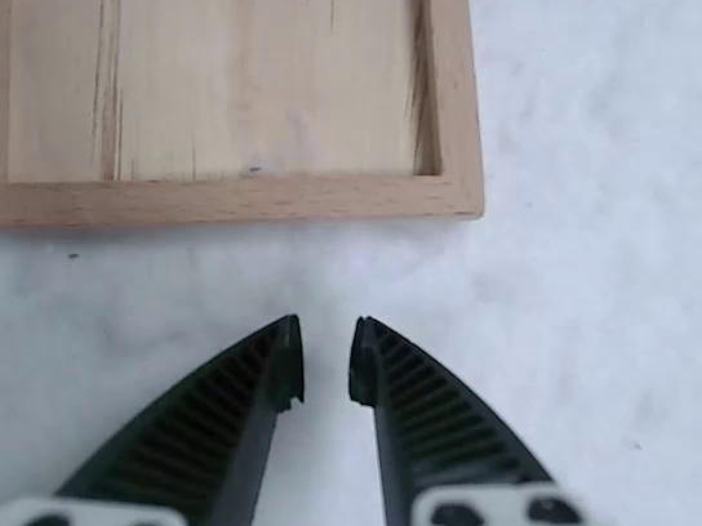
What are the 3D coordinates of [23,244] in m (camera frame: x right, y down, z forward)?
(-0.074, -0.004, 0.131)

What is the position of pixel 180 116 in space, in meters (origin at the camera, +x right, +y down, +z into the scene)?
(-0.039, -0.033, 0.131)

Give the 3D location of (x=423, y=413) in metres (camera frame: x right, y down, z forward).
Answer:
(0.012, 0.025, 0.097)

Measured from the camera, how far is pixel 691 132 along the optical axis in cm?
13.7

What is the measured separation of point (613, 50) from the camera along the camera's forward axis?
138mm

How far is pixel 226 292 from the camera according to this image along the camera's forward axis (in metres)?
0.13

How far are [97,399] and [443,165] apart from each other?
0.09m

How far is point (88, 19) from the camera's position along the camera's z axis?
0.433ft

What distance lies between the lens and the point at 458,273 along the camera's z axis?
13.3cm

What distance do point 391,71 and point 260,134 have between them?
33 mm

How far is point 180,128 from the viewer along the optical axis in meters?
0.13

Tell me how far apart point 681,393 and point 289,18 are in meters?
0.12

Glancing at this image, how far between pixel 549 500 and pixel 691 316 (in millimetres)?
78

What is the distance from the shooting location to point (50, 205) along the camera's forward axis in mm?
128

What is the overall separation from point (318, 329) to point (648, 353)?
2.93 inches

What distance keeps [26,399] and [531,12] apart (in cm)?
14.5

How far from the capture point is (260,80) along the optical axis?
13.2 cm

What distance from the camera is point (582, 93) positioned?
0.14 m
